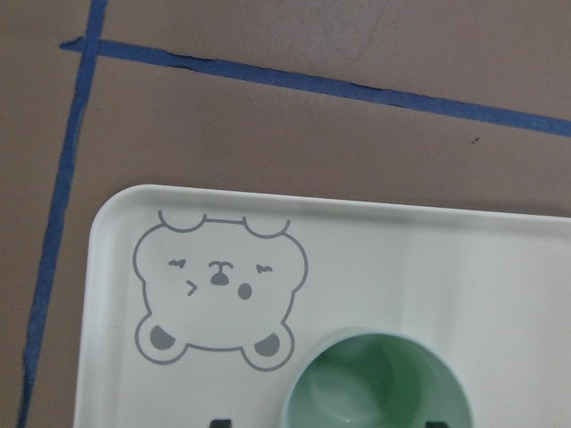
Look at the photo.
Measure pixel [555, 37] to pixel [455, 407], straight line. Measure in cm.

The Euclidean distance from pixel [555, 37] to pixel [455, 407] measures 23.6 centimetres.

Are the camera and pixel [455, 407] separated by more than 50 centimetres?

Nope

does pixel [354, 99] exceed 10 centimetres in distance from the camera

Yep

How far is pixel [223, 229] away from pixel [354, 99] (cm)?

The straight-line distance between pixel [223, 229] and pixel [354, 99] is 11.2 centimetres.

